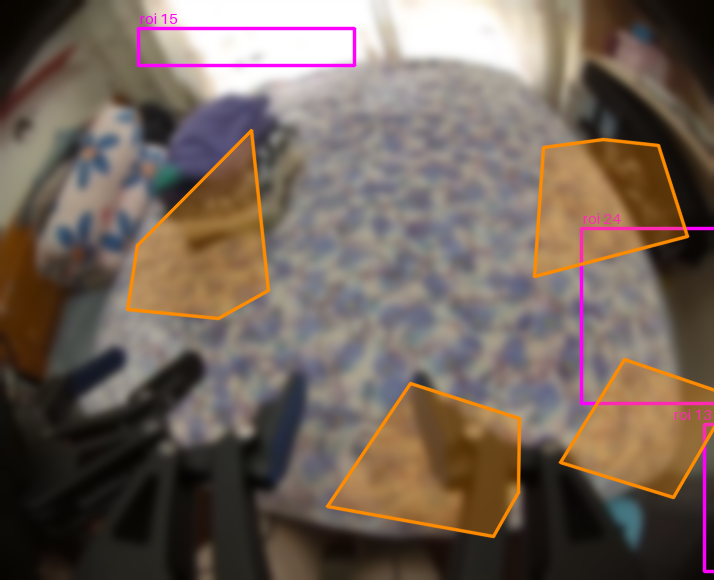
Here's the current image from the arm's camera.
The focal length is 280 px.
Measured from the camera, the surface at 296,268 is 0.49m away.
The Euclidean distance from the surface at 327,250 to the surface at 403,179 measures 0.23m.
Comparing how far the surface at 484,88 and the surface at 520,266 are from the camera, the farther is the surface at 484,88.
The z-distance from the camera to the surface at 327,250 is 0.49m.
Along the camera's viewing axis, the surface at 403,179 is 0.53m out.
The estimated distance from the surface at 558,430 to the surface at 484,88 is 0.97m.
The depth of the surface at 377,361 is 0.39m.
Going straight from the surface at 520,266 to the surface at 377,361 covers 0.29m.
